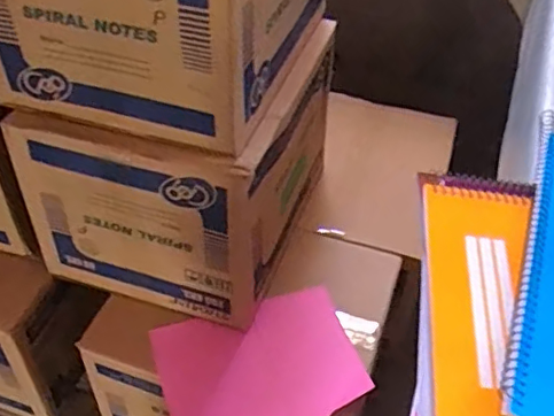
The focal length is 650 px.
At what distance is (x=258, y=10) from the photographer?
0.707 meters

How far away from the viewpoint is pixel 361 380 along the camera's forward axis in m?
0.867

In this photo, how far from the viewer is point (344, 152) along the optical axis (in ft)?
4.204

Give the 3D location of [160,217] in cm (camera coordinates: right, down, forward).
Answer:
(-15.1, 1.3, 83.8)

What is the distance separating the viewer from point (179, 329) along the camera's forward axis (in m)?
0.924

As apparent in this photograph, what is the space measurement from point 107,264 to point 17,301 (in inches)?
7.70

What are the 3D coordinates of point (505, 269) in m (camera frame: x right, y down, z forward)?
(0.147, 0.040, 0.420)

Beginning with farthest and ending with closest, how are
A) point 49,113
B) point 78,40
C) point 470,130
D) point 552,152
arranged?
point 470,130
point 49,113
point 78,40
point 552,152

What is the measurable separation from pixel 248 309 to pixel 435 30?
0.942m

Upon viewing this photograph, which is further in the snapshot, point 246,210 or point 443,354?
point 246,210

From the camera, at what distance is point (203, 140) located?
76.8 cm

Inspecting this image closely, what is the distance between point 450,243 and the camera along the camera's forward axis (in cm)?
43.4

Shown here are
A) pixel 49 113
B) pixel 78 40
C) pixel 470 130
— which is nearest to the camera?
pixel 78 40

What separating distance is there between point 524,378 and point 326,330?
1.819ft

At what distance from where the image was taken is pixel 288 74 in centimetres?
88.7

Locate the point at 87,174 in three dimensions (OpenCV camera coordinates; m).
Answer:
(-0.242, -0.043, 0.830)

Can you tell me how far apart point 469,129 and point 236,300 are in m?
1.046

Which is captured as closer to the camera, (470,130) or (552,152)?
(552,152)

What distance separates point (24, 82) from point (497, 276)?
0.622 meters

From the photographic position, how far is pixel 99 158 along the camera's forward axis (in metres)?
0.808

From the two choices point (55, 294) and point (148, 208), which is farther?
point (55, 294)

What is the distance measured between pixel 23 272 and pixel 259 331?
0.390 meters

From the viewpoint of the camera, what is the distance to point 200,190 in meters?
0.782
